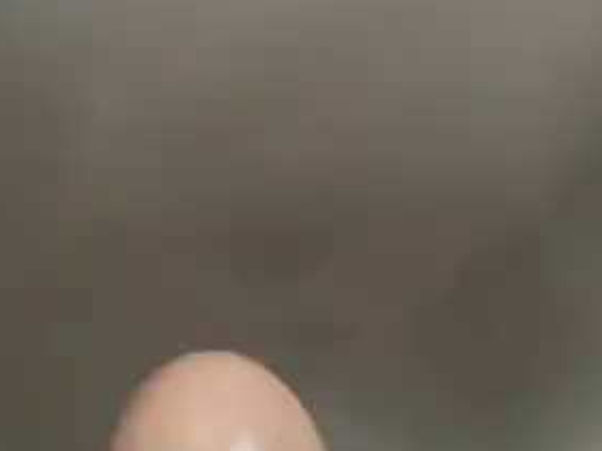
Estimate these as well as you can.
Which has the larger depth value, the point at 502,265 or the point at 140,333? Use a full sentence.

Of the two, the point at 502,265 and the point at 140,333, the farther is the point at 502,265.

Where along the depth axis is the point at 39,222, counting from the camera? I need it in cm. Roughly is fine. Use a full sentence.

The distance from the camera to the point at 39,222 is 20 cm.

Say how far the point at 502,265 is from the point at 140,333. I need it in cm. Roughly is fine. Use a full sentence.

Going straight from the point at 502,265 to the point at 140,333 covers 12 cm.

